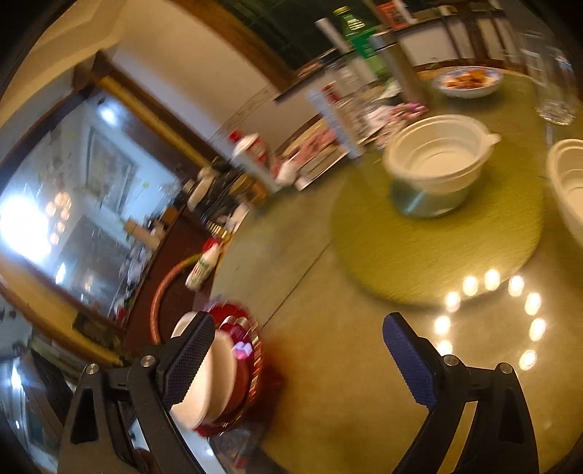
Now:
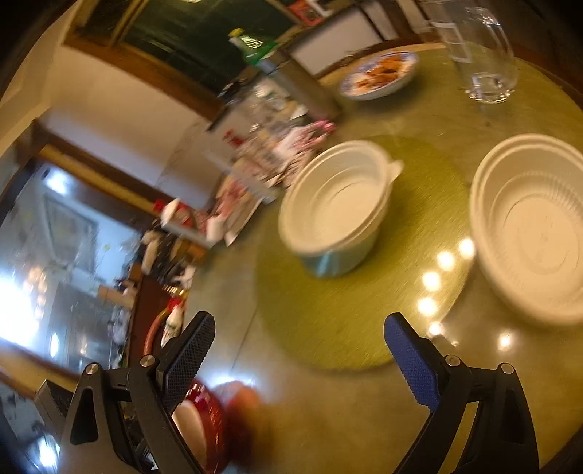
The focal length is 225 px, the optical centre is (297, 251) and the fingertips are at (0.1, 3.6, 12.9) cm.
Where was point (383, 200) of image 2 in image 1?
[481, 160]
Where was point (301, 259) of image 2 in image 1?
[391, 197]
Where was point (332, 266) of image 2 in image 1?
[421, 208]
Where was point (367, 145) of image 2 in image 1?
[469, 120]
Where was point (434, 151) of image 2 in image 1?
[512, 146]
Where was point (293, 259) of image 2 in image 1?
[382, 197]
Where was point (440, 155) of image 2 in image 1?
[517, 149]
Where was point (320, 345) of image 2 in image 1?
[399, 277]
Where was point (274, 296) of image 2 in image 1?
[354, 231]
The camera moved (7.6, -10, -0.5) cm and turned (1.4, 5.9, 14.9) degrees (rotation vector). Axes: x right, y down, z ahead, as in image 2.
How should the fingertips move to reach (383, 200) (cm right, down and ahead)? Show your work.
In image 1: (481, 160)
Lens distortion: too large to triangulate
Estimated depth ≈ 19.1 cm
Right of the camera ≈ 7.8 cm
Down from the camera ≈ -4.6 cm
From the fingertips = (right, down, depth) − fingertips = (7.8, -4.6, 19.1) − (0.1, 3.6, 12.9) = (7.7, -8.2, 6.2) cm
Would the fingertips close on that exact spot? no
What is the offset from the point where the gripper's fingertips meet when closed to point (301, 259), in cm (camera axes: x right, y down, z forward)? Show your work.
In image 1: (391, 197)
Lens distortion: small
Without the rotation = (391, 197) rotated by (-1.4, -5.9, -14.9) degrees = (349, 186)
Shift in y = 186 − 259 = -73 px
Pixels from centre = 186 − 251 = -65 px
Depth = (focal length × move down − pixels from centre × move ahead) / shift = (225 × (-10) − (-65) × (-0.5)) / (-73) = (-2250 − 32.5) / (-73) = -2282.5 / (-73) = 31.3 cm
Right of the camera = (x − centre x) × depth / focal length = (301 − 297) × 31.3 / 225 = 0.6 cm
Down from the camera = (y − centre y) × depth / focal length = (259 − 251) × 31.3 / 225 = 1.1 cm
From the fingertips = (right, down, depth) − fingertips = (0.6, 1.1, 31.3) − (0.1, 3.6, 12.9) = (0.5, -2.5, 18.4) cm
Would the fingertips close on that exact spot? no
